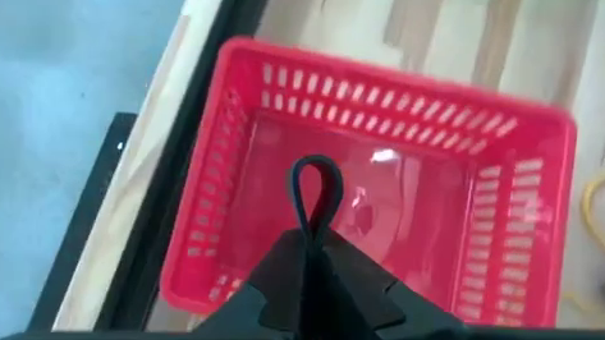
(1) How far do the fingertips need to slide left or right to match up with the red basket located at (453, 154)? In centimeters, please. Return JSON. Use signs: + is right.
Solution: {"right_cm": 8}
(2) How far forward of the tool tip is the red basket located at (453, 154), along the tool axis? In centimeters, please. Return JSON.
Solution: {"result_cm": 11}
